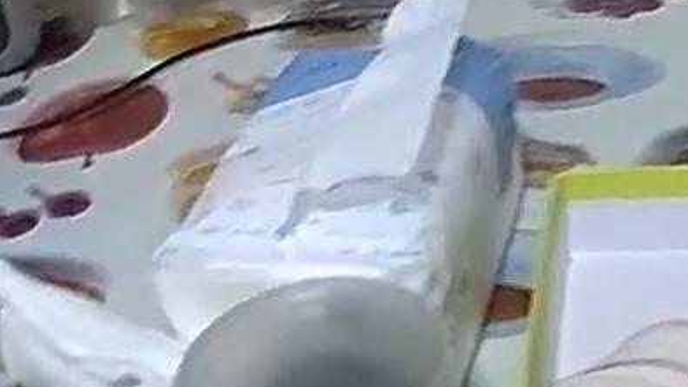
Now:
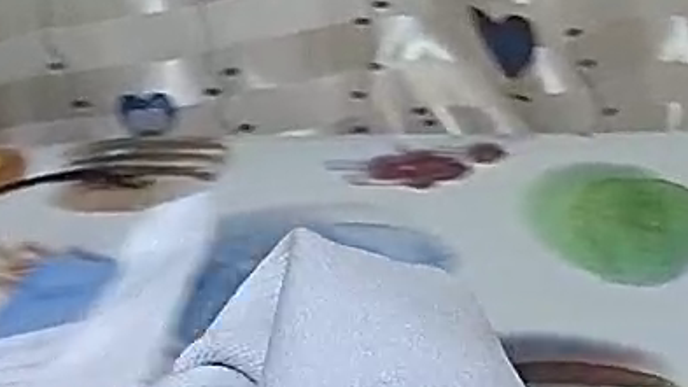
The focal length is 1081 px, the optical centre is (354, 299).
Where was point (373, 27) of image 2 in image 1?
out of view
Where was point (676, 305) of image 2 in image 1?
out of view
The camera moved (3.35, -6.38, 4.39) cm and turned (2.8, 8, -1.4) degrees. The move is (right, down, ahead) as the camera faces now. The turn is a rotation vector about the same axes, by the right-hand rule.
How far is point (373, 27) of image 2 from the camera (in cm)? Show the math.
Same point in image 1: out of view, so can't triangulate
Depth ≈ 68.1 cm
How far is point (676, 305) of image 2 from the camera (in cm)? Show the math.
Same point in image 1: out of view, so can't triangulate
Depth ≈ 41.6 cm
